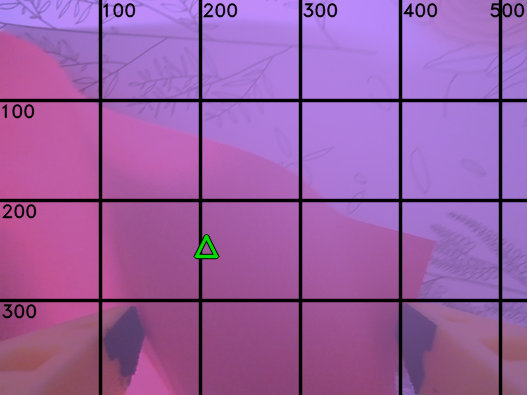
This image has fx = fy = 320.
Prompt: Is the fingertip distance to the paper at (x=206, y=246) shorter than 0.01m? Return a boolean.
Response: False

